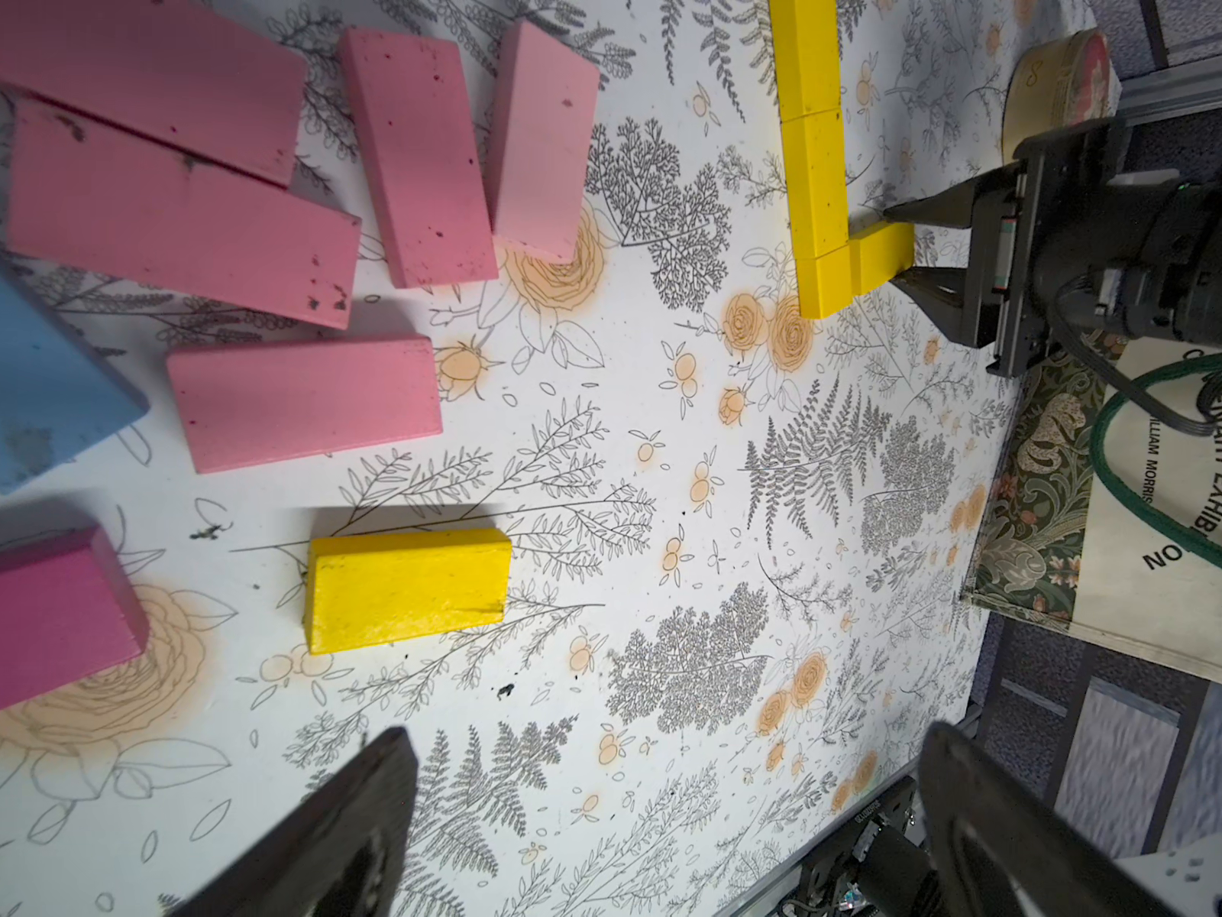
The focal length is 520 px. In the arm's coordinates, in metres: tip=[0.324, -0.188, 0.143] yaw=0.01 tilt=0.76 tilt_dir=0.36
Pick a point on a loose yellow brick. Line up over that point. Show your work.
Loose yellow brick: at (408, 588)
Spot straight below the gripper: (449, 559)
Offset right in the image ≈ -0.013 m
Offset up in the image ≈ -0.006 m
Image right, in the arm's axes = (cos(yaw), sin(yaw)) = (cos(0.01), sin(0.01)) = (1.000, 0.010)
Image up, in the arm's axes = (-sin(yaw), cos(yaw)) = (-0.010, 1.000)
Move = offset right * image right + offset up * image up = -0.013 * (1.000, 0.010) + (-0.006) * (-0.010, 1.000) = (-0.013, -0.006) m
Target = tip + move = (0.324, -0.188) + (-0.013, -0.006) = (0.311, -0.194) m
Distance to move = sqrt((-0.013)^2 + (-0.006)^2) = 0.014 m
Lined up before the move (within 0.02 m)? 0.014 < 0.02, so yes
